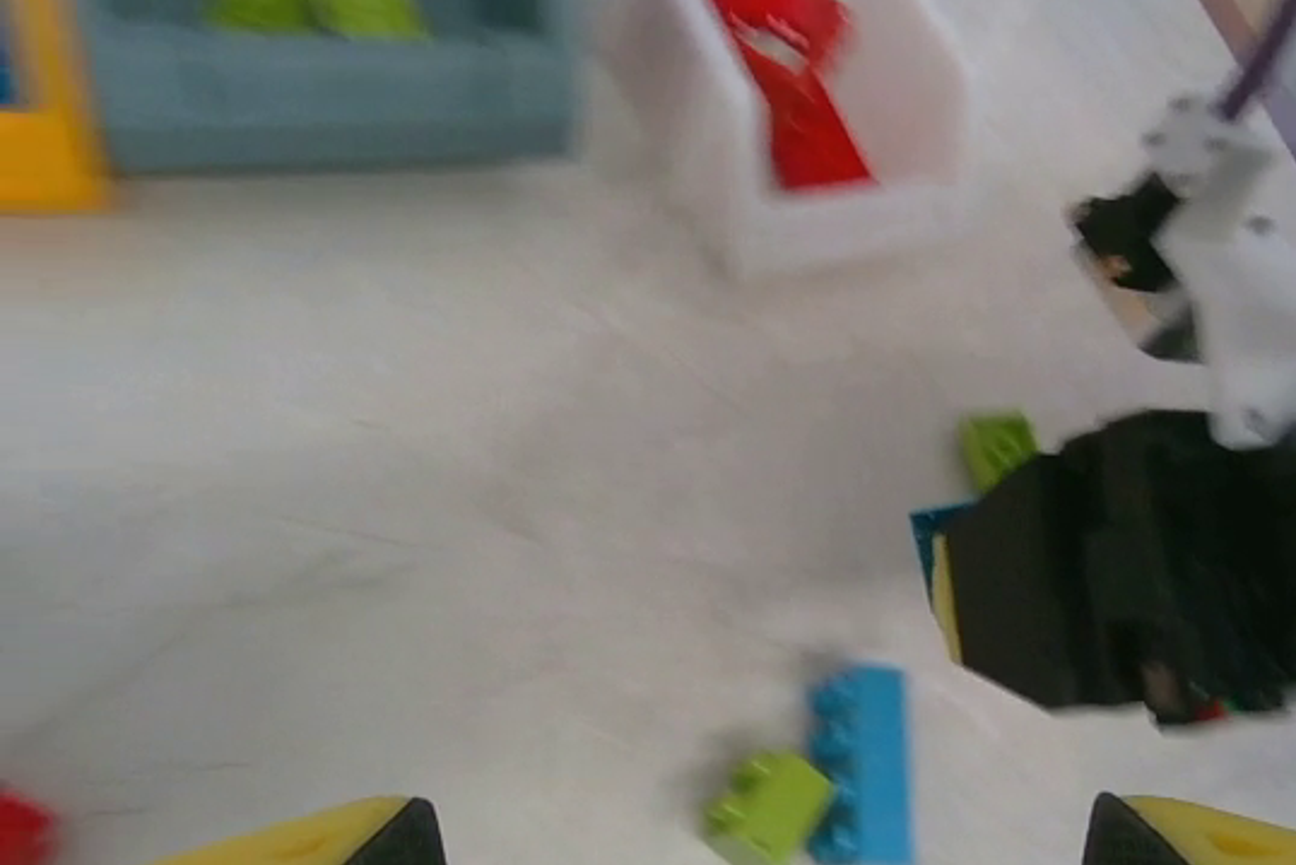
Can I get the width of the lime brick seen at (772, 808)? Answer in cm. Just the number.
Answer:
3.0
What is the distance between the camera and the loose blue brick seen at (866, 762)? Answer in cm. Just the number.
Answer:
29.8
